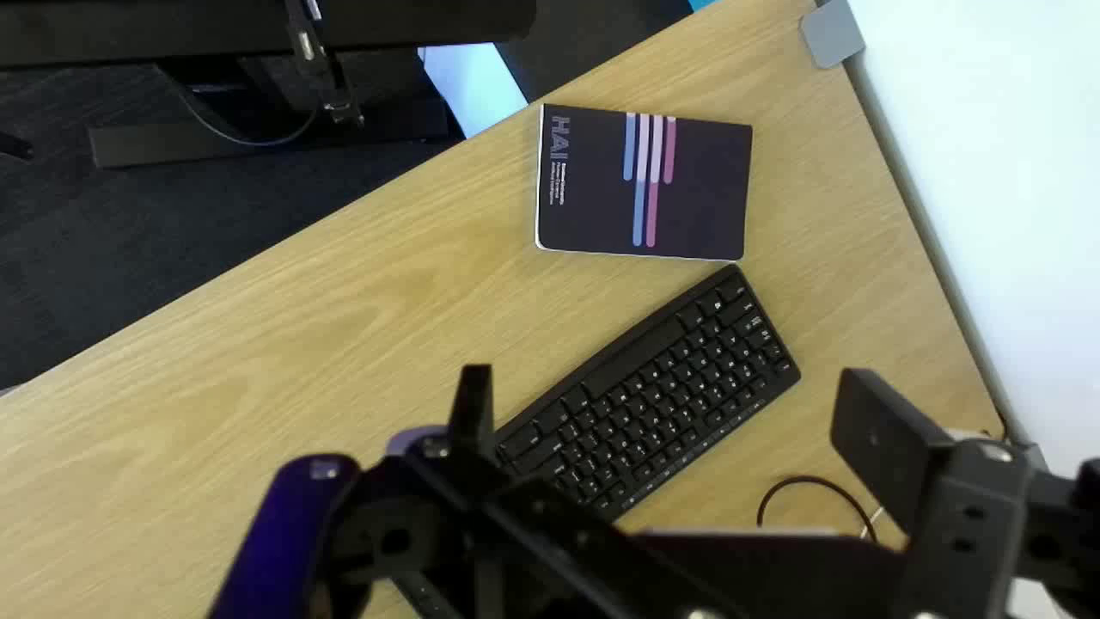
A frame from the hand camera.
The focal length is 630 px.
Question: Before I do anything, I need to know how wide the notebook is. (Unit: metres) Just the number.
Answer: 0.128

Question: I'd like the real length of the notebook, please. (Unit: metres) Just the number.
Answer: 0.204

